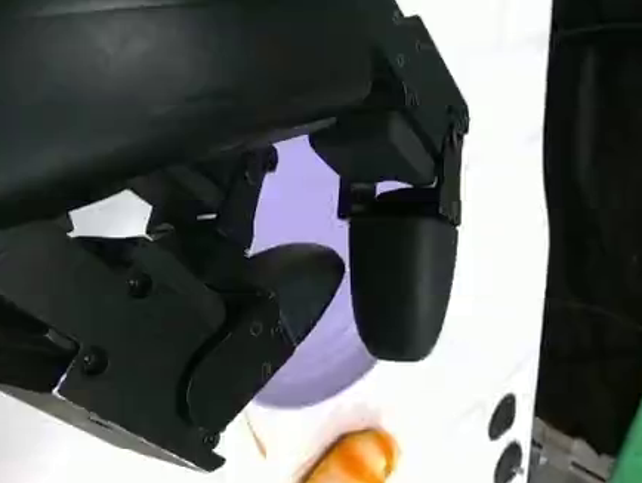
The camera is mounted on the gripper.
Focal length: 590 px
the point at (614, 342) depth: 86.7 centimetres
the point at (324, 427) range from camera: 42.3 centimetres
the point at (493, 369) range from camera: 58.7 centimetres
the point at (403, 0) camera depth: 37.1 centimetres
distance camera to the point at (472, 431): 59.2 centimetres
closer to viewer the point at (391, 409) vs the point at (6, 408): the point at (6, 408)
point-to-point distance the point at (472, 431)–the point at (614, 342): 41.0 centimetres
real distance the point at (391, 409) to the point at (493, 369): 16.2 centimetres
